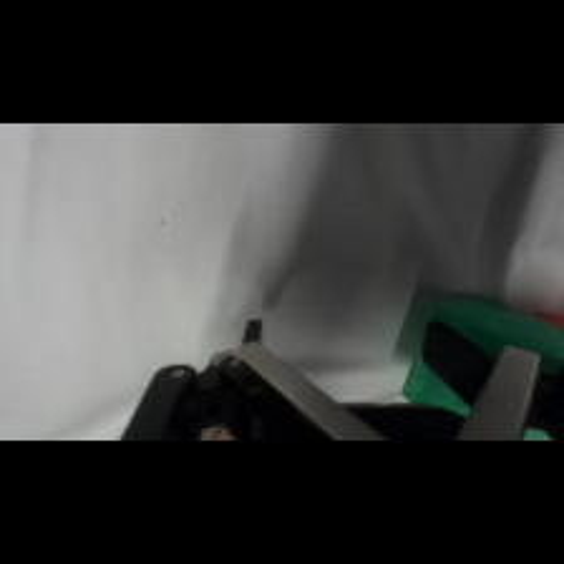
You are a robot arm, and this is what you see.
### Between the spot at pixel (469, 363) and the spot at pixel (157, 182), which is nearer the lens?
spot at pixel (469, 363)

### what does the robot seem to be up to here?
It looks like the gripper is working close to a green object, maybe to pick it up, but the exact task isn't clear.

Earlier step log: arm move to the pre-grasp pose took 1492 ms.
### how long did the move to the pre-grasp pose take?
The move to the pre-grasp pose took 1492 ms.

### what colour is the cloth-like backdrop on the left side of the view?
It's white to light grey.

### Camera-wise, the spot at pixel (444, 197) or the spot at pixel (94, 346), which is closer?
spot at pixel (444, 197)

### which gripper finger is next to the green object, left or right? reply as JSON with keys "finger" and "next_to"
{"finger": "right", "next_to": "green object"}

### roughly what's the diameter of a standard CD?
About 12 cm

